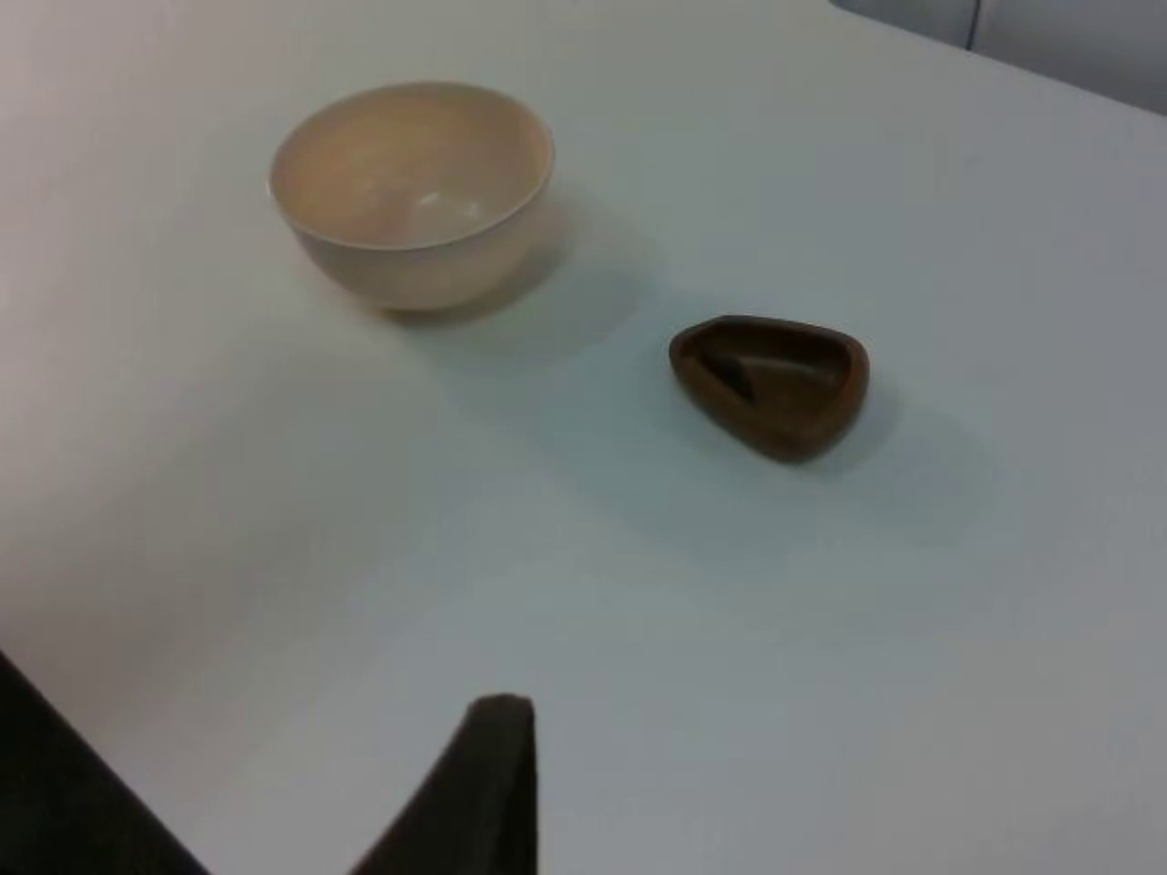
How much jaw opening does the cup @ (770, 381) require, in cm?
approximately 9.1 cm

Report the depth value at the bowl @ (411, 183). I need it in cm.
approximately 63.3 cm

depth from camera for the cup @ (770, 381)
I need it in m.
approximately 0.532 m

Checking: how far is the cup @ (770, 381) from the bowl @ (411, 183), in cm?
approximately 24.5 cm

